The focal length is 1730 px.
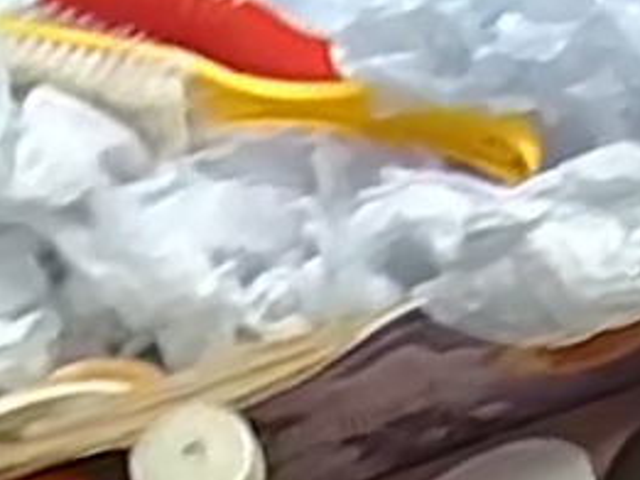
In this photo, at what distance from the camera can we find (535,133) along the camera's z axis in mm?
633

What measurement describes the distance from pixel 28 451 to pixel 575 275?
19.7cm

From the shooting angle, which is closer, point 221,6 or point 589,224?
point 589,224

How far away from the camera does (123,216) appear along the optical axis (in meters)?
0.640

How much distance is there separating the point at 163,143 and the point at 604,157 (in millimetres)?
168

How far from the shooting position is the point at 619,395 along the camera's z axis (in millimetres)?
720

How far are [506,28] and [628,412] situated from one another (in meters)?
0.197

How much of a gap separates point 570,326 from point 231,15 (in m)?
0.185

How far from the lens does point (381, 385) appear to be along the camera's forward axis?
66.3 cm

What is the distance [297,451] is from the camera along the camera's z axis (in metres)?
0.665

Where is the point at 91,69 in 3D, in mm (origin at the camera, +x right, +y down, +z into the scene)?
(-86, -65, 656)

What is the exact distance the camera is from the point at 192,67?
2.140 feet

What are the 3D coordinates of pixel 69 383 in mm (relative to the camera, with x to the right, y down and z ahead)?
(-89, 51, 621)

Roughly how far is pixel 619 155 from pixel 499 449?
0.580 ft

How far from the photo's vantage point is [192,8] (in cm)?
66.3

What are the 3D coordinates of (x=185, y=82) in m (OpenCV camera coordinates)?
(-0.051, -0.060, 0.654)

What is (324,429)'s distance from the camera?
0.667 meters

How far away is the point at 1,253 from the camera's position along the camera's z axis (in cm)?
62.1

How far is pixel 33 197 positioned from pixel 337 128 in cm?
13.2
